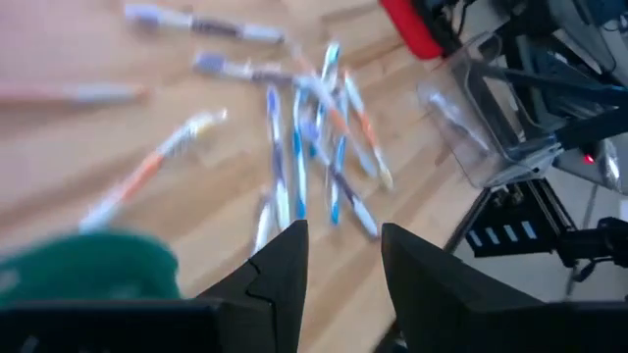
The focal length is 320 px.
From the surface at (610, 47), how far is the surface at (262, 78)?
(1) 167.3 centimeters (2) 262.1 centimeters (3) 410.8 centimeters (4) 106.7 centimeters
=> 4
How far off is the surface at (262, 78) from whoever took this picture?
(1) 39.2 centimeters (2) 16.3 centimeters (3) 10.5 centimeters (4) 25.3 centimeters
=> 1
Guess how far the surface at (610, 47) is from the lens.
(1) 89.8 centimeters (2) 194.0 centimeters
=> 1
